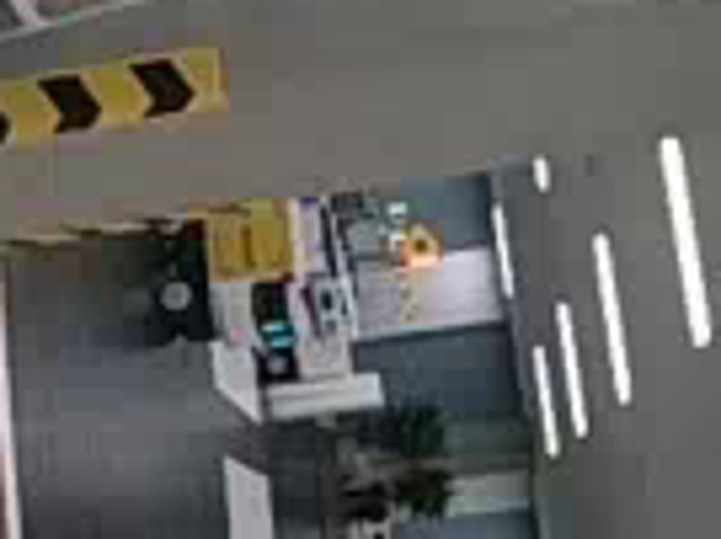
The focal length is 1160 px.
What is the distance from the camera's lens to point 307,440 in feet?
34.05

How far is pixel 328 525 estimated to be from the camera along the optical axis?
1023.3 centimetres

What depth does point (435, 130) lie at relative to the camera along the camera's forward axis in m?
2.69

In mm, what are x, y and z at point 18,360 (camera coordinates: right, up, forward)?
(-1019, -267, 3338)

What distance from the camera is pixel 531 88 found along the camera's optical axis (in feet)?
8.30

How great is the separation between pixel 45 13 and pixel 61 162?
35.9cm

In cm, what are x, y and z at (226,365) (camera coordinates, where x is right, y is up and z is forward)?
(-87.9, -62.4, 742.1)

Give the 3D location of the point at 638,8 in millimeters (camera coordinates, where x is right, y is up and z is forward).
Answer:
(484, 463, 2259)

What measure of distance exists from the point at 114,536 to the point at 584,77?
2466 mm

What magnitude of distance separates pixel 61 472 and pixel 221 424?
10.975 feet

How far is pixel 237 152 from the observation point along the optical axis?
8.558ft

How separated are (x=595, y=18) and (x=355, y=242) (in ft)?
25.22

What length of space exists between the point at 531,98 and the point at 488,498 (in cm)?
800.9

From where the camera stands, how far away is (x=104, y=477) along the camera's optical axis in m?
4.04

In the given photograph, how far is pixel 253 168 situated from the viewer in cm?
272.4

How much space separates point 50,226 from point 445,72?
3.651 ft

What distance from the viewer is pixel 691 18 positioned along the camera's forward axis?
92.38 inches

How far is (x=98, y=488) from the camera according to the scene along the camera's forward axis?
396.9 cm
